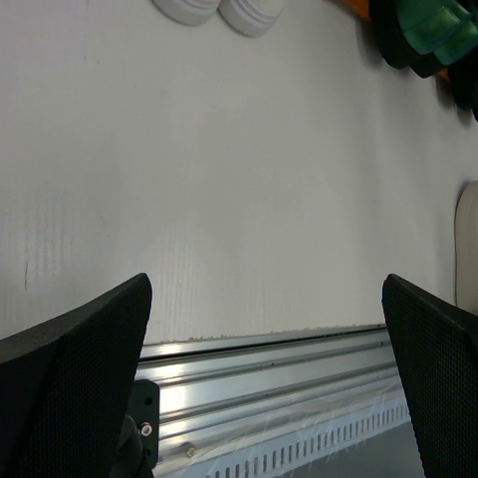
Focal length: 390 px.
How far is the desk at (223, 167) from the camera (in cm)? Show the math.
Real size ≈ 30.9 cm
Endpoints: (223, 22), (223, 336)
Size in the image = 336 − 22 = 314 px
Distance = focal length × real size ÷ size in the image = 390 × 30.9 ÷ 314 = 38.4 cm
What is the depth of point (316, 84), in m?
0.472
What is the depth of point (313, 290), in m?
0.445
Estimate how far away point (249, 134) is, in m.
0.401
